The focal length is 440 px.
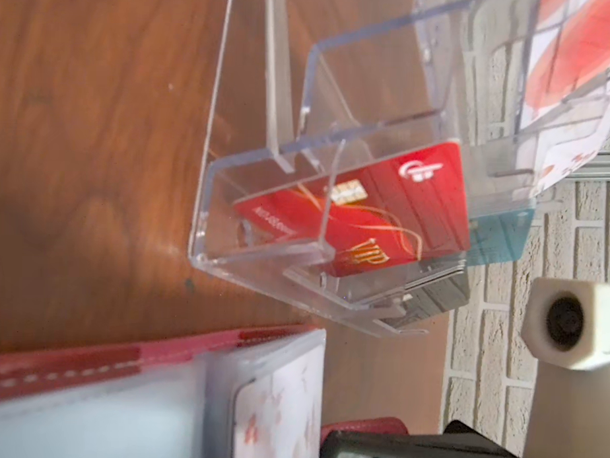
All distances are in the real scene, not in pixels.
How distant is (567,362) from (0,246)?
170mm

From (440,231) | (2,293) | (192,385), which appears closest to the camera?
(2,293)

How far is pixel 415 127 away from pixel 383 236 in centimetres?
5.7

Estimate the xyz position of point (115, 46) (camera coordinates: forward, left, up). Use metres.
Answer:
(0.080, 0.032, 0.029)

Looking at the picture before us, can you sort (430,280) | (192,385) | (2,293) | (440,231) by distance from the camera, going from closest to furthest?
(2,293), (192,385), (440,231), (430,280)

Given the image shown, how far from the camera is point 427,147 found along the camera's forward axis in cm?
9.4

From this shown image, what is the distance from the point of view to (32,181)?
66 millimetres

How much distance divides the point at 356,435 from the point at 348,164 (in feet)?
0.311

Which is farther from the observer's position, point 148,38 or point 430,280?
point 430,280

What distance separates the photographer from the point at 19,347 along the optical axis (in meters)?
0.063

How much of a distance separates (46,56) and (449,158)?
7.7 centimetres

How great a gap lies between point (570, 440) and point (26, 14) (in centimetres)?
19.0

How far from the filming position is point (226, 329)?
4.48 inches

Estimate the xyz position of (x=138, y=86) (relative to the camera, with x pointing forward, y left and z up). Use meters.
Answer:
(0.085, 0.030, 0.024)

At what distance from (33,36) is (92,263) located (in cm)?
3.2

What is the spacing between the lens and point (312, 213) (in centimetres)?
11.5

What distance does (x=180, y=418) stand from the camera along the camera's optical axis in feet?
0.271

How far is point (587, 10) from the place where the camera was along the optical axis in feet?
0.439

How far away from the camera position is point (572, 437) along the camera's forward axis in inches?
5.99

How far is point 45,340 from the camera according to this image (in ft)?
0.219

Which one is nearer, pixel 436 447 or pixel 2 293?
pixel 2 293

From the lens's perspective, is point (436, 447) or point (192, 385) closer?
point (192, 385)

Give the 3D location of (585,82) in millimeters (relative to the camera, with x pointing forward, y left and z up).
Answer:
(170, -103, 49)
